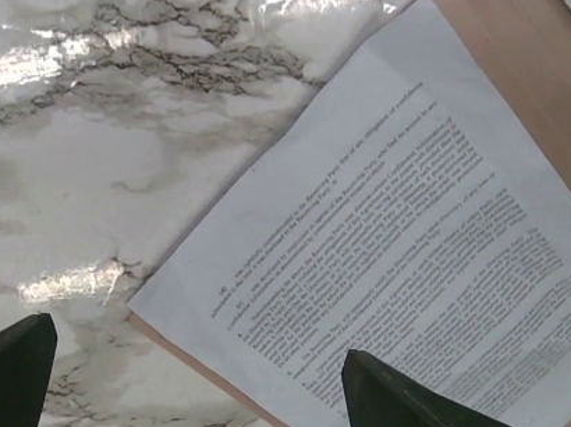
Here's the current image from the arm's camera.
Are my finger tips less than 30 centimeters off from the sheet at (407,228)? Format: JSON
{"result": true}
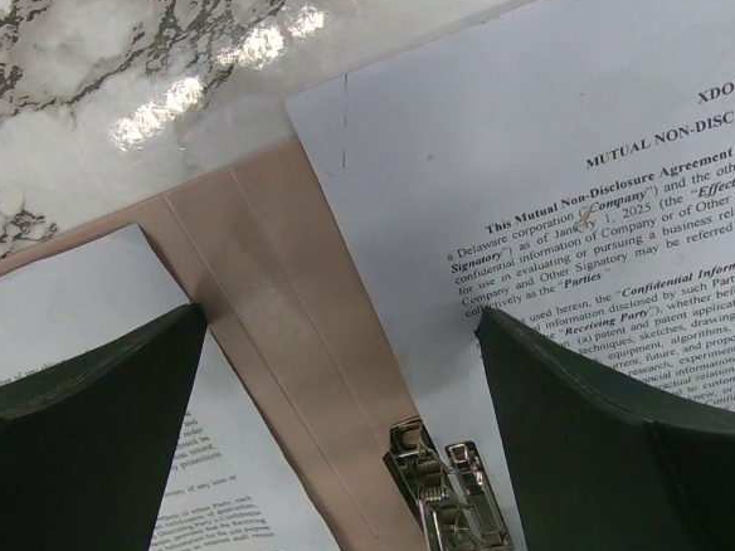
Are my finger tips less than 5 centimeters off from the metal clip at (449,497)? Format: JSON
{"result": false}
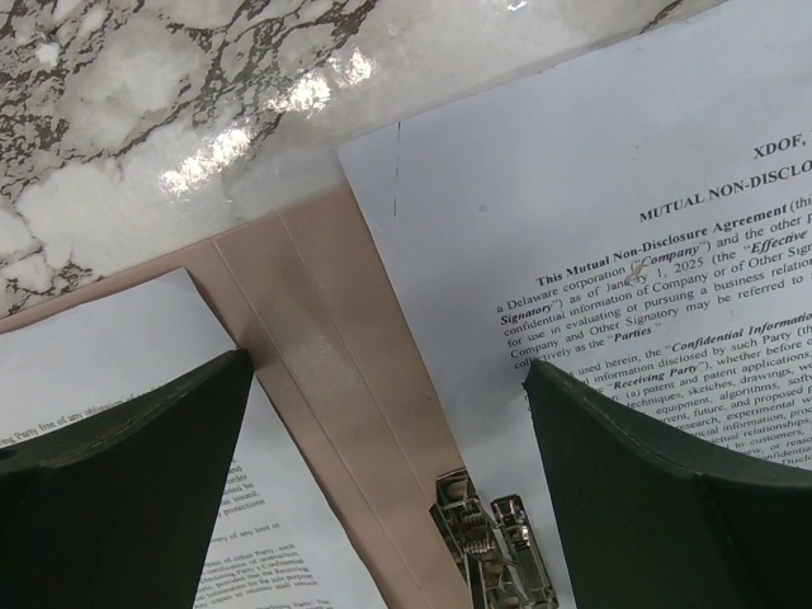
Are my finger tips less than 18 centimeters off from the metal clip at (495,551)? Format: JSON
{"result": true}
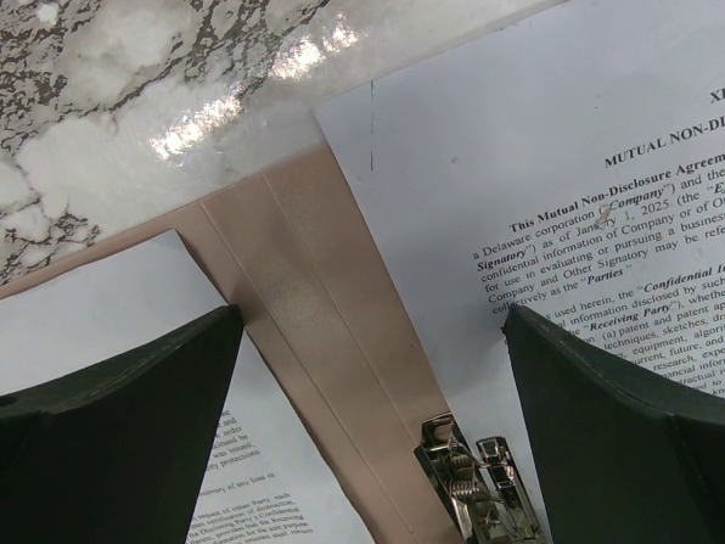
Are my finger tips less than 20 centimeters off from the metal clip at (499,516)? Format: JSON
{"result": true}
